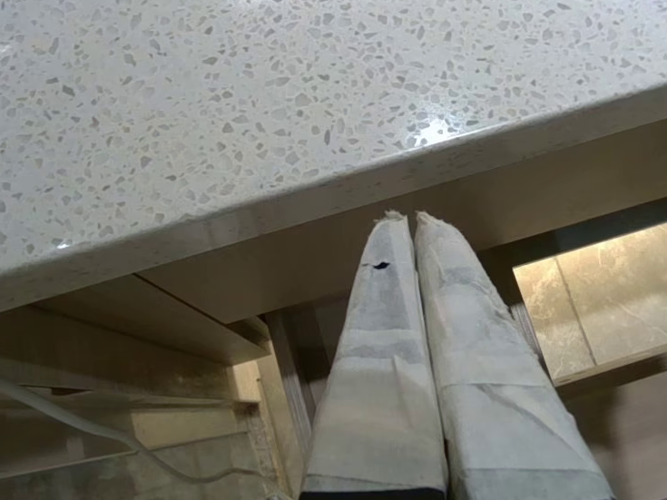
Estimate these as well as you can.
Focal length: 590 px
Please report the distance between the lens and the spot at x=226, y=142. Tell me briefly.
218mm or so.
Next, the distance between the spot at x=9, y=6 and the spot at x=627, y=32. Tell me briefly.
Estimated: 243mm.
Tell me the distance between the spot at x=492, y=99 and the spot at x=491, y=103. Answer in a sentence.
It's about 2mm.
